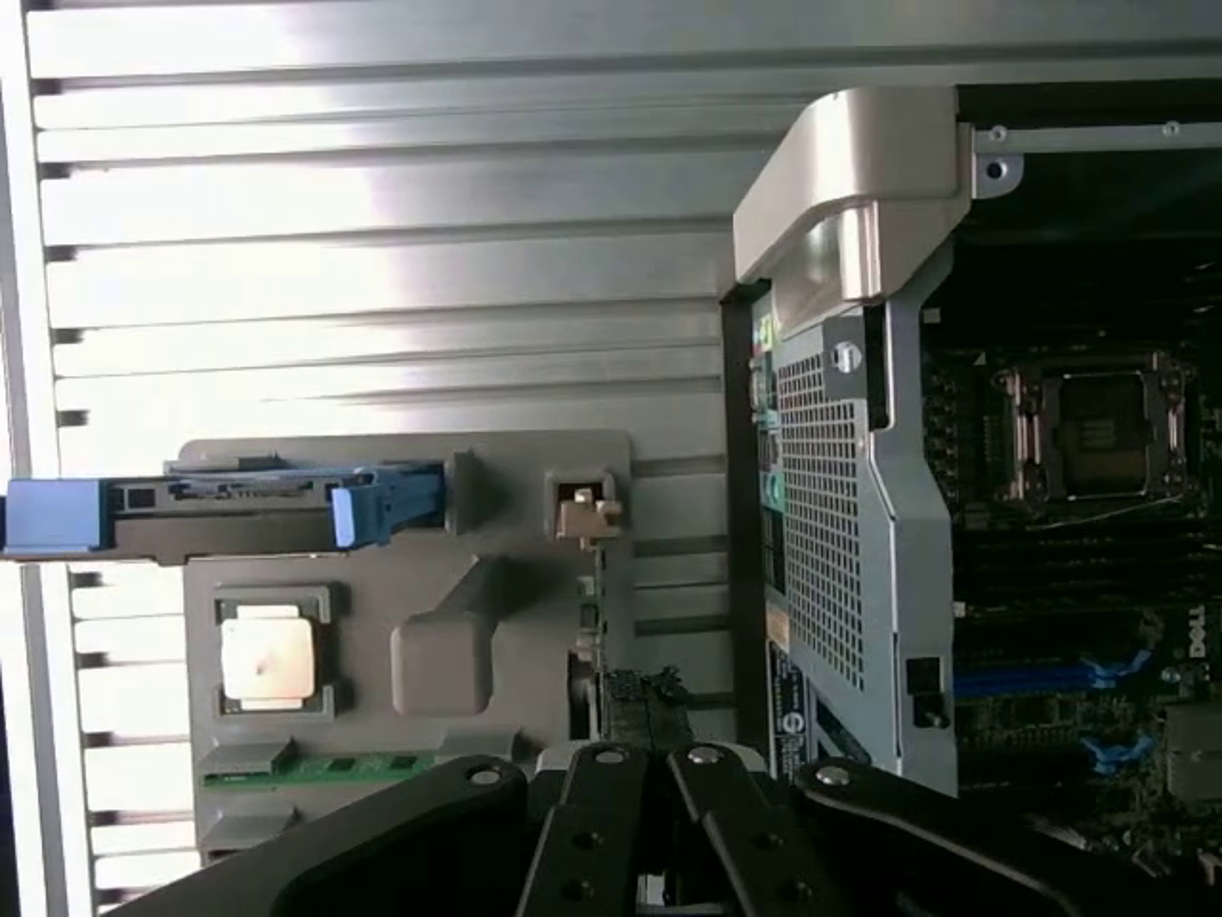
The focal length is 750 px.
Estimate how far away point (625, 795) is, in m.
0.095
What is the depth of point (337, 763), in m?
0.358
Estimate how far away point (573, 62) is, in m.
0.366
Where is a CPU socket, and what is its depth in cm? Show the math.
Pixel: (1093, 430)
Opposite edges: (1005, 437), (1184, 431)
Apparent span = √((1184 − 1005)² + (437 − 431)²) = 179 px
Actual span ≈ 8.8 cm
Depth = focal length × actual span / apparent span = 750 × 8.8 / 179 = 36.9 cm
